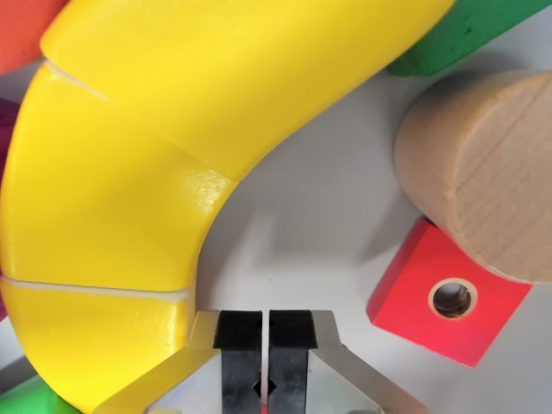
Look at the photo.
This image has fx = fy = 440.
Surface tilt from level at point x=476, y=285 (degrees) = 3
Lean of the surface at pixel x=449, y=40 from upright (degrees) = 70
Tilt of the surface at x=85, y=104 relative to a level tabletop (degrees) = 17
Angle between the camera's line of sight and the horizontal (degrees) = 75
